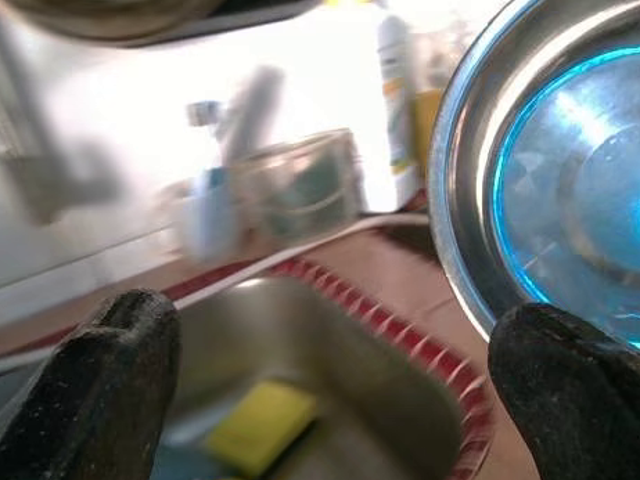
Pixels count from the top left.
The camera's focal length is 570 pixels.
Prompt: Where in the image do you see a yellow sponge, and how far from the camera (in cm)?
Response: (262, 423), 52.1 cm

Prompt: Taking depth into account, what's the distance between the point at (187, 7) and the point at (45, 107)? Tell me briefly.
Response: Estimated: 15.5 cm.

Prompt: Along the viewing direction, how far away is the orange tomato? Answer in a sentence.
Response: There isn't an orange tomato in this view.

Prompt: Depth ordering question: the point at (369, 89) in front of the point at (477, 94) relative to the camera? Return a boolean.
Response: false

